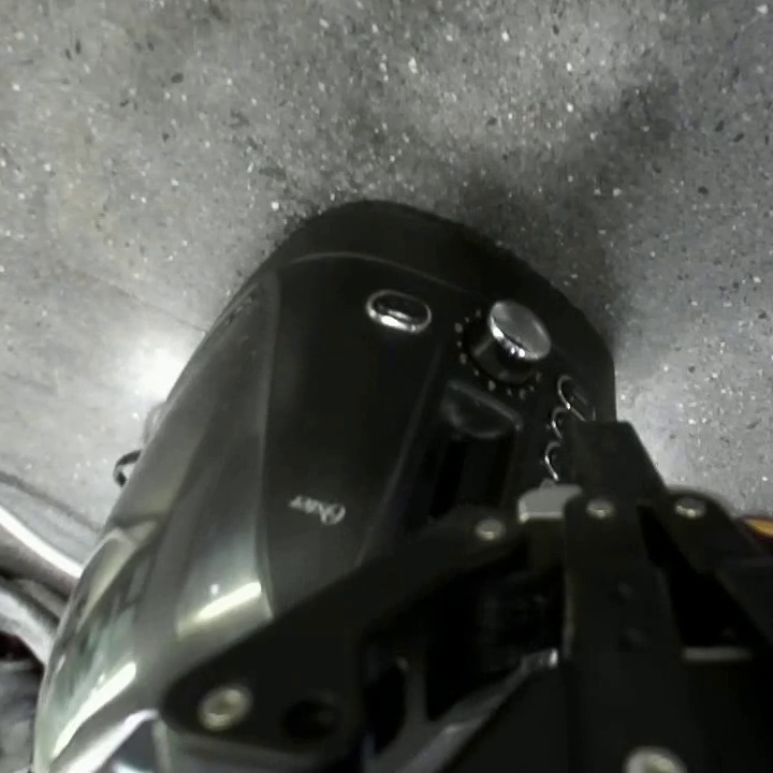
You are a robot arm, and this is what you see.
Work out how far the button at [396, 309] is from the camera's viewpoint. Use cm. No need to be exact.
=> ~26cm.
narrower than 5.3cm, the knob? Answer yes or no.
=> Yes.
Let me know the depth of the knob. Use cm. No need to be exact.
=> ~27cm.
